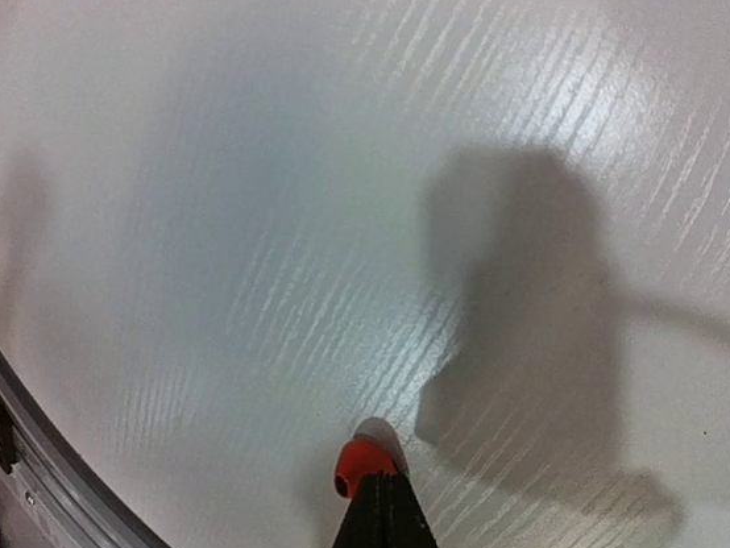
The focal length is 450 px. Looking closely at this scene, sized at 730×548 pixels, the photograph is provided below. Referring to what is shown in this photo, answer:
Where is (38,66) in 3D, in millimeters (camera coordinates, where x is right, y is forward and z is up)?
(-145, 147, 90)

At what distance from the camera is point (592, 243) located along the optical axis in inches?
3.33

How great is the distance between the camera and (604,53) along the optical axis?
0.075 metres

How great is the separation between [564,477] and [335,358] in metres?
0.066

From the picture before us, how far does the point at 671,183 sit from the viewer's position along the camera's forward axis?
75 millimetres

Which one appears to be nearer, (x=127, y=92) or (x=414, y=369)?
(x=414, y=369)

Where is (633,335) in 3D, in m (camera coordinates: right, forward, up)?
(0.057, 0.084, -0.014)

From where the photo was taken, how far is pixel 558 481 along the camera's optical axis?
9.7 centimetres

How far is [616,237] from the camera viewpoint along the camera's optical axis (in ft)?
0.270

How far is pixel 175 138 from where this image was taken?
4.76 inches

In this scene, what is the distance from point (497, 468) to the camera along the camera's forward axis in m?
0.103

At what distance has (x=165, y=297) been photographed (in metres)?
0.135

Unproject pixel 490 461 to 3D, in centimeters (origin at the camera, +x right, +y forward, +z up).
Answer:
(3.1, 10.3, -4.7)

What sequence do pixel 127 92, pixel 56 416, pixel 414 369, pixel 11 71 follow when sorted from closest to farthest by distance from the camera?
pixel 414 369
pixel 127 92
pixel 11 71
pixel 56 416

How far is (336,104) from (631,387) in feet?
0.308

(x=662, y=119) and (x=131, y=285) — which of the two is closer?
(x=662, y=119)

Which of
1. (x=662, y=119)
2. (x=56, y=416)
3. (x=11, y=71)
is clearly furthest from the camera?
(x=56, y=416)

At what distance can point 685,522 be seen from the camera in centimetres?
8.5

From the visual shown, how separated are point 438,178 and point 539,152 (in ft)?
0.074

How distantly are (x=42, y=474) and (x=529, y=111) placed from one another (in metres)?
0.332

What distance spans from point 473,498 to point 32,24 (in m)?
0.257

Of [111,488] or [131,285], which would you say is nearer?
[131,285]

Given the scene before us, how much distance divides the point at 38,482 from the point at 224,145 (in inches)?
11.37
